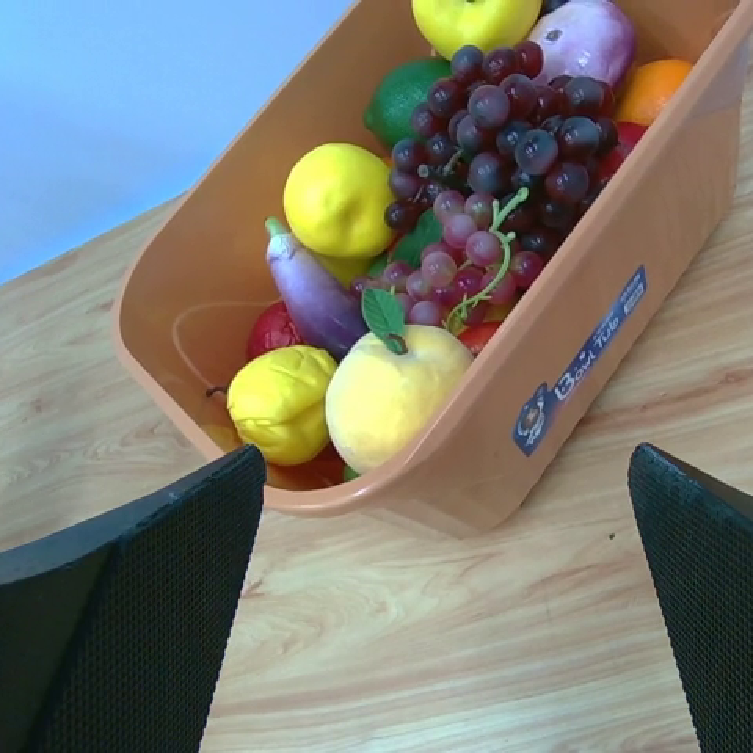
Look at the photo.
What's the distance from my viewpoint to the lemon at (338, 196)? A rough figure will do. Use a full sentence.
From where the picture was taken, the lemon at (338, 196) is about 37 centimetres away.

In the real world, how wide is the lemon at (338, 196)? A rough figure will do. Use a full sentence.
The estimated width of the lemon at (338, 196) is 7 centimetres.

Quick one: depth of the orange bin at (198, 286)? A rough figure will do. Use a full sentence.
The orange bin at (198, 286) appears at a camera distance of 42 centimetres.

